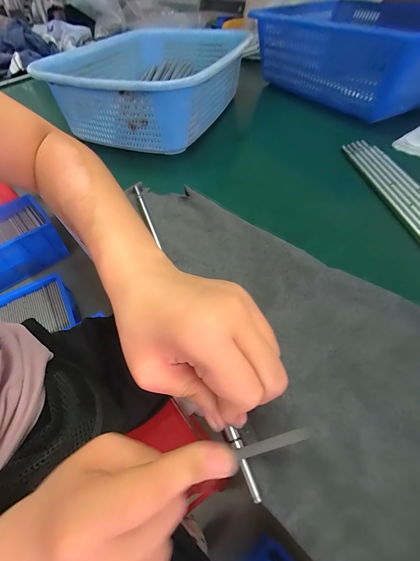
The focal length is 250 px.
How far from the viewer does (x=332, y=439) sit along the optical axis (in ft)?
0.458

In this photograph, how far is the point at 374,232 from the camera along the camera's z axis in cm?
47.8

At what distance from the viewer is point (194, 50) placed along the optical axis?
1.512ft

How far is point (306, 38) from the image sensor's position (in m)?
0.379

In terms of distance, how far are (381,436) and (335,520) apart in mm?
50

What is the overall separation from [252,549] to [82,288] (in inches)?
40.09

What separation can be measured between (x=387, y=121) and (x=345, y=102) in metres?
0.071

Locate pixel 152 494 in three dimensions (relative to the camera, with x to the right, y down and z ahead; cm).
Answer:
(-2.8, 10.2, 11.8)

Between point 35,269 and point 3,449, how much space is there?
1.033m

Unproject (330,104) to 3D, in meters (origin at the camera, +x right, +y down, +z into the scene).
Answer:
(0.208, -0.306, 0.440)

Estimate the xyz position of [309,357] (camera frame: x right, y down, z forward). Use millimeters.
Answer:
(66, 51, 169)

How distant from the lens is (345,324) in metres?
0.182

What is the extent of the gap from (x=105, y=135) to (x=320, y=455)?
410 mm

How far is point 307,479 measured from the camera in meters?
0.127

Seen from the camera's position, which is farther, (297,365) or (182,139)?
(182,139)

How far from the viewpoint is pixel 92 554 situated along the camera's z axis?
0.106 m

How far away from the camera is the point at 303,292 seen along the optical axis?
0.193 metres

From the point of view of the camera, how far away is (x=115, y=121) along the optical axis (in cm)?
31.6

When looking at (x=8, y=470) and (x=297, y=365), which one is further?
(x=8, y=470)

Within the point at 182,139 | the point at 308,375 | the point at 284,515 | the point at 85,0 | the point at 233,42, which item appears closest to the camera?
the point at 284,515

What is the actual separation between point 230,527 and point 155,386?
0.710 metres

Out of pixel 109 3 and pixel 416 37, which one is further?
pixel 109 3

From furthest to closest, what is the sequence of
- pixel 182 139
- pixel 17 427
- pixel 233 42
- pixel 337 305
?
pixel 233 42
pixel 182 139
pixel 17 427
pixel 337 305
